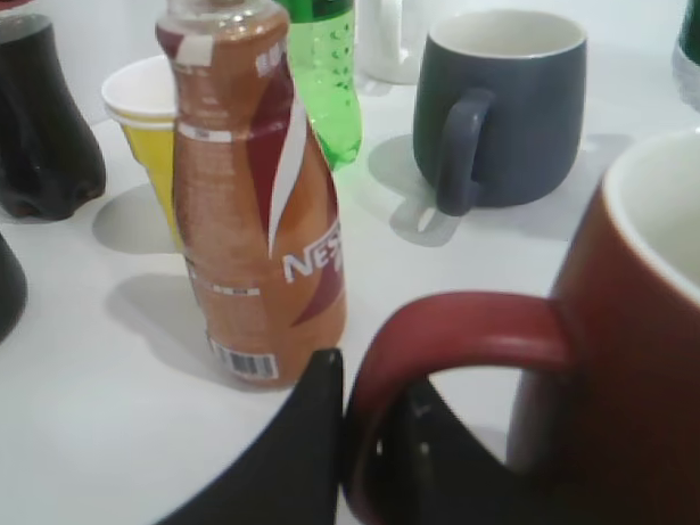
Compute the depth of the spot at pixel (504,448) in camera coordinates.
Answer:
around 0.197 m
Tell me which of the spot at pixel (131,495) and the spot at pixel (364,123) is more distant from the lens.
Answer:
the spot at pixel (364,123)
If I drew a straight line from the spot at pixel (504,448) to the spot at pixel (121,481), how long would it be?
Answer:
around 0.131 m
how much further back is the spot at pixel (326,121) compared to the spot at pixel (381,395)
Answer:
around 0.229 m
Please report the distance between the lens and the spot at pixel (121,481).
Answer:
around 0.194 m
